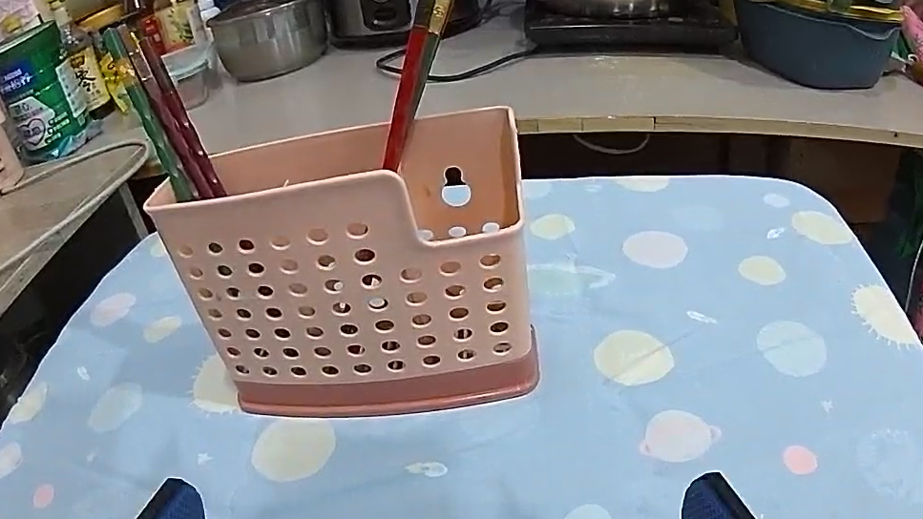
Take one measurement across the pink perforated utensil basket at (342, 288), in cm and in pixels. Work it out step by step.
Real size: about 16.0 cm
Opposite edges: (325, 133), (366, 415)
Apparent size = sqrt((366 - 325)^2 + (415 - 133)^2) = 285 px
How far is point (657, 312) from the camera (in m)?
0.36
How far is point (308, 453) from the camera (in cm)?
32.2
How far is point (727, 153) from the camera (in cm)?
59.9
